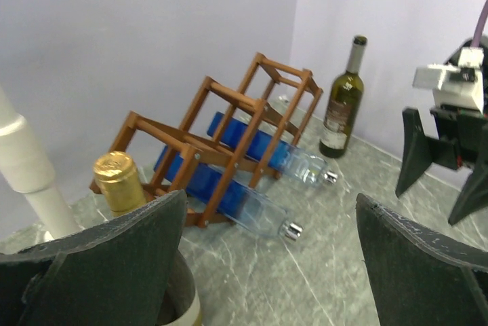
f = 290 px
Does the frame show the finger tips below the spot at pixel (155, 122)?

yes

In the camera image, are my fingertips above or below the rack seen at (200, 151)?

below

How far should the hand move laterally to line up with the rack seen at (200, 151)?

left: 0.102 meters

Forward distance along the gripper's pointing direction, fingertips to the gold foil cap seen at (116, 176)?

0.045 meters

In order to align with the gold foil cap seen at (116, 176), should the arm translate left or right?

left

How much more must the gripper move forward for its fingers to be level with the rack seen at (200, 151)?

0.170 meters

